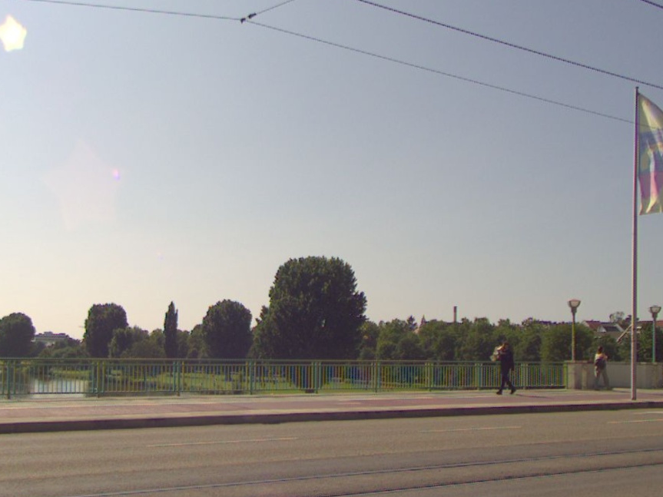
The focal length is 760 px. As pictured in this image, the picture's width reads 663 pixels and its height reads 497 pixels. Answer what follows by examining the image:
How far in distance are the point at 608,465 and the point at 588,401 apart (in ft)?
50.6

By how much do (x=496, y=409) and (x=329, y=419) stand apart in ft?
19.0

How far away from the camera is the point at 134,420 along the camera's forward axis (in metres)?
15.2

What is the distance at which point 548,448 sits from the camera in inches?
445

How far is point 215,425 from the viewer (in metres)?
14.8

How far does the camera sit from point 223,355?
2255cm

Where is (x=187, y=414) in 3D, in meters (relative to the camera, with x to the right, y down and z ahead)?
(-3.11, 3.46, 15.99)

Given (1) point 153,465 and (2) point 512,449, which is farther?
(2) point 512,449

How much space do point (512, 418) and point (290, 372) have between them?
8.28 metres

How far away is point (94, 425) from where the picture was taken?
14.1 meters

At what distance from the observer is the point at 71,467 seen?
871cm

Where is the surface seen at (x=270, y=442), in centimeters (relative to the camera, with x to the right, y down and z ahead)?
(-96, 294, 1174)

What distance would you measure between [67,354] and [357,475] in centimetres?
1358

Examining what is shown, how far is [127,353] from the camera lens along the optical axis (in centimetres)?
2062

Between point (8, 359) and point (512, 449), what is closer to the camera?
point (512, 449)

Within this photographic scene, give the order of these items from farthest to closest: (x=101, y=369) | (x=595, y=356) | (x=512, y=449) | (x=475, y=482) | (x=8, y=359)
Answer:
(x=595, y=356) → (x=101, y=369) → (x=8, y=359) → (x=512, y=449) → (x=475, y=482)

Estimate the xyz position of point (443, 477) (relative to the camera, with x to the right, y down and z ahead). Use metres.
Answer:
(1.21, 2.42, 8.37)

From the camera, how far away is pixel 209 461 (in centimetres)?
874

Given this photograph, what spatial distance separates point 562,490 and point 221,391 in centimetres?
1476

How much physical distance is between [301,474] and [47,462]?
10.9 feet

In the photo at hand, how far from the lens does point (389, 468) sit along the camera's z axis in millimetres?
8713

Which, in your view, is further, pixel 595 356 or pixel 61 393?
pixel 595 356

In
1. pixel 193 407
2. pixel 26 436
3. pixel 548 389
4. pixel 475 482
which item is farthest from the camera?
pixel 548 389
